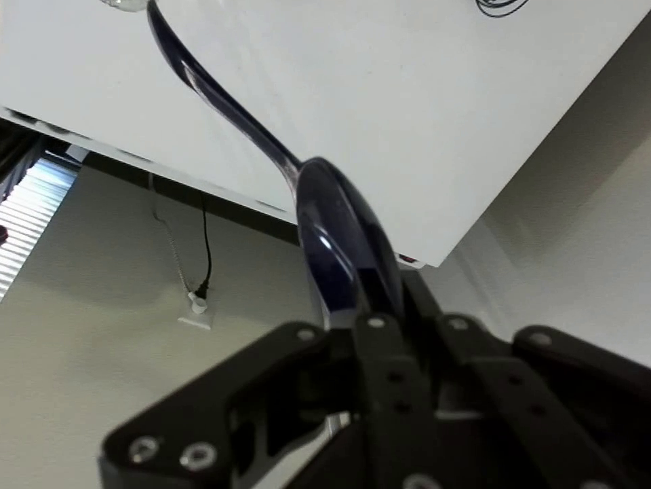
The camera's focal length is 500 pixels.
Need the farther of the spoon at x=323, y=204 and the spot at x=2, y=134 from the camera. The spot at x=2, y=134.
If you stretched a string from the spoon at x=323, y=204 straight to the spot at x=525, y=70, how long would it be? Roughly 48.6 centimetres.
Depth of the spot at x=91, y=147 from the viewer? Roughly 59.0 centimetres.
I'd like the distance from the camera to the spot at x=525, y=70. Roughly 56.5 centimetres.
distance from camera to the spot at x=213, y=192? Roughly 64.2 centimetres.
